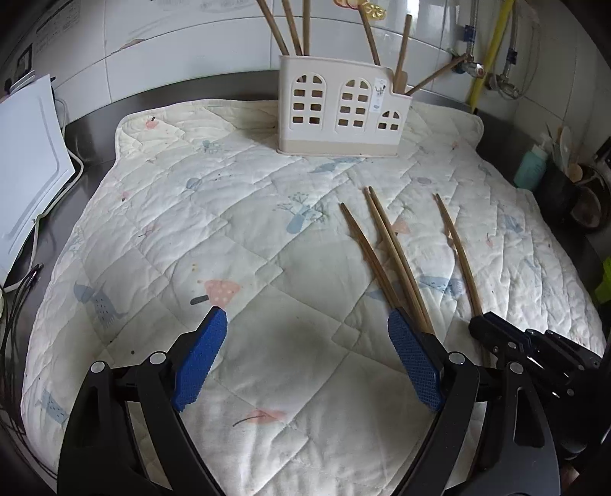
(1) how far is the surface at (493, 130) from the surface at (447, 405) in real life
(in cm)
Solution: Estimated: 66.5 centimetres.
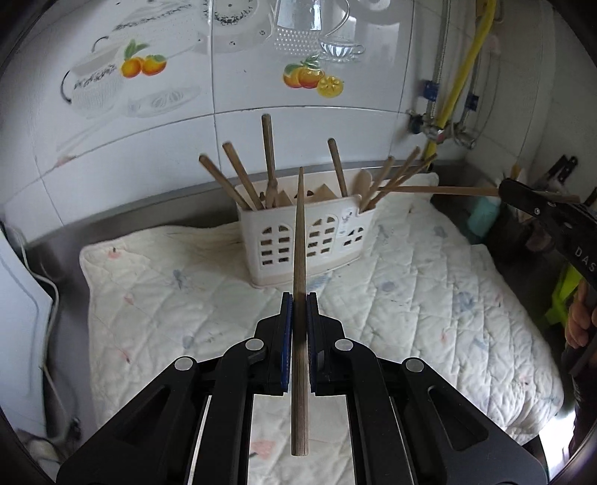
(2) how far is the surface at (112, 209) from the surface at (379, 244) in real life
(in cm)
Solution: Estimated: 48.1 centimetres.
